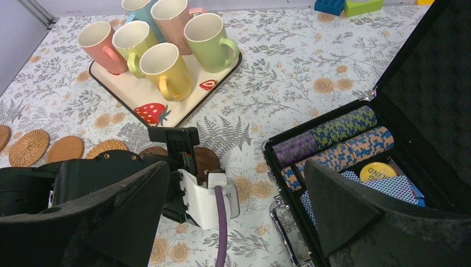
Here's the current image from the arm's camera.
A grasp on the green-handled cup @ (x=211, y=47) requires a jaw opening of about 7.6 cm.
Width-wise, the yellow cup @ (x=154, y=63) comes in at 7.3 cm.
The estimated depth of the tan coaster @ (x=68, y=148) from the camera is 53.2 cm.
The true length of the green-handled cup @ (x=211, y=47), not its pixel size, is 11.6 cm.
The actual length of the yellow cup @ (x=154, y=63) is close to 11.6 cm.
